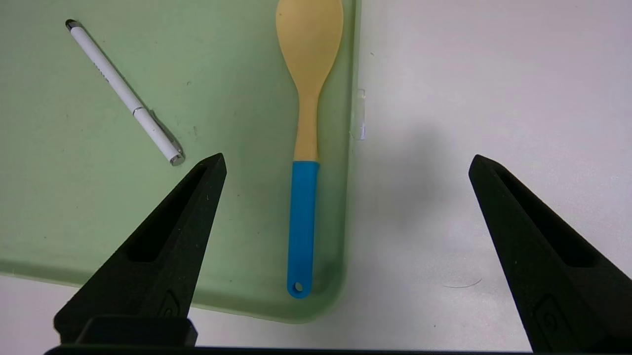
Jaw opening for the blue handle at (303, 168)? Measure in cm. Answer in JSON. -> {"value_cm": 1.4}
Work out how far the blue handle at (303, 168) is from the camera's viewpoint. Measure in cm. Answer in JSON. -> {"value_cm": 18.4}
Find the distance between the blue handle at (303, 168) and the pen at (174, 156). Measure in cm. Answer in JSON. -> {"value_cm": 9.0}
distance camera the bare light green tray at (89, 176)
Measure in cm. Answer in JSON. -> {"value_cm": 23.5}
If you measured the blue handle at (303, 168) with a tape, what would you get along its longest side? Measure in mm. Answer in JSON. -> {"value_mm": 78}
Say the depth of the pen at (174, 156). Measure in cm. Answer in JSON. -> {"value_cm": 21.0}
